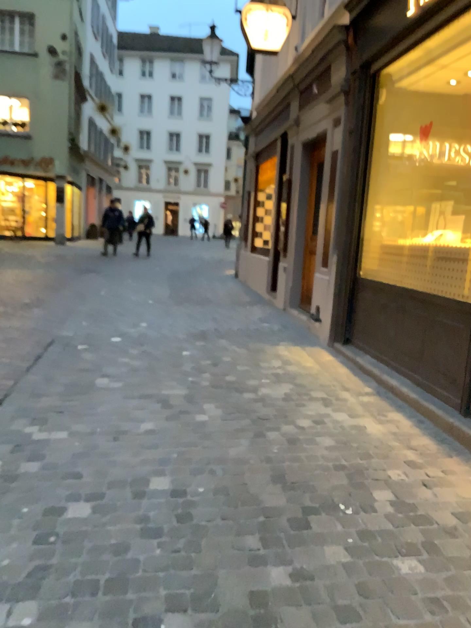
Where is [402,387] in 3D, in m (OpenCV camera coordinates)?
(1.25, 0.60, 3.91)

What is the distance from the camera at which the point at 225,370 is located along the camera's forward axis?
4.31 metres

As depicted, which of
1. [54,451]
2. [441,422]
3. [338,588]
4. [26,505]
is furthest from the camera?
[441,422]

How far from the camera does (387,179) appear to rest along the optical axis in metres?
4.54

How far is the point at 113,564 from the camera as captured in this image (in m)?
1.89

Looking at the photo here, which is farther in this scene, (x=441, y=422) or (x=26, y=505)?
(x=441, y=422)

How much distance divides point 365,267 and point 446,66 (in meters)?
1.75

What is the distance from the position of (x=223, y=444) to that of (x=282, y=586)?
1155mm

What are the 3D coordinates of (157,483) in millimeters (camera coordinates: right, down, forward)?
(-365, 829, 2471)

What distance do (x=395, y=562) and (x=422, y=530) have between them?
0.28m

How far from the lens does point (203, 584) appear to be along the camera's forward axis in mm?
1807

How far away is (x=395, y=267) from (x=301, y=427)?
78.9 inches

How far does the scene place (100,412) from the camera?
3324 millimetres

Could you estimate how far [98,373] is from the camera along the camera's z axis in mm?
4113

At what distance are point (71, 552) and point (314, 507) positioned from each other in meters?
1.02

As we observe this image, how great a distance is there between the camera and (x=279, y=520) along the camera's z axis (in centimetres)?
219

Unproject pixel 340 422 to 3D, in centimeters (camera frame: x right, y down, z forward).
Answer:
(67, 72, 330)

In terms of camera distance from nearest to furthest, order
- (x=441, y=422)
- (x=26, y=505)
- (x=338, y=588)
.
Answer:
(x=338, y=588)
(x=26, y=505)
(x=441, y=422)

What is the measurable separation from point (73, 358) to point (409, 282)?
2857mm

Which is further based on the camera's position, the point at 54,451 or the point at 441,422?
the point at 441,422

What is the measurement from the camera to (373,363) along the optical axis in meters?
4.53

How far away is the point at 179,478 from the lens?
99.4 inches
